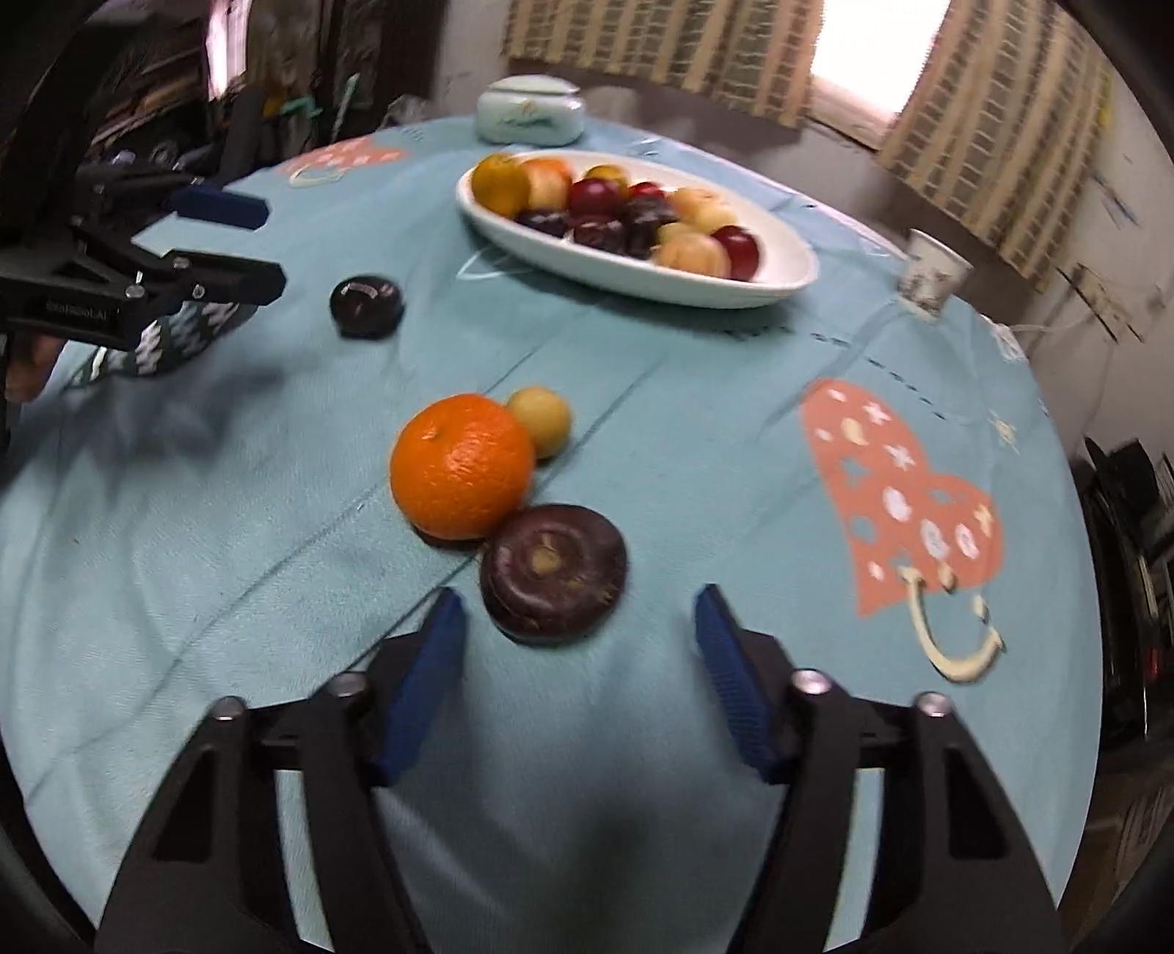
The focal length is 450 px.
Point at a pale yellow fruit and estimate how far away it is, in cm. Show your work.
Pixel: (540, 409)
Opposite edges: (525, 388), (563, 447)
Apparent span = √((563 − 525)² + (447 − 388)²) = 70 px
Actual span ≈ 2.4 cm
Distance from the camera = focal length × actual span / apparent span = 450 × 2.4 / 70 = 15.4 cm
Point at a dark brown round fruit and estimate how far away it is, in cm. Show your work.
Pixel: (556, 561)
Opposite edges: (480, 574), (626, 574)
Apparent span = 626 − 480 = 146 px
Actual span ≈ 4.0 cm
Distance from the camera = focal length × actual span / apparent span = 450 × 4.0 / 146 = 12.3 cm
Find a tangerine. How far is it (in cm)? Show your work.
Pixel: (462, 459)
Opposite edges: (405, 516), (515, 418)
Apparent span = √((515 − 405)² + (516 − 418)²) = 147 px
Actual span ≈ 4.3 cm
Distance from the camera = focal length × actual span / apparent span = 450 × 4.3 / 147 = 13.2 cm
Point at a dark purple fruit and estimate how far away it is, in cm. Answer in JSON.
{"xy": [601, 233], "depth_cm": 23.1}
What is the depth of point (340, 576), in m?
0.123
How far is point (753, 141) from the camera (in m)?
0.811
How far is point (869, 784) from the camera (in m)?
0.104
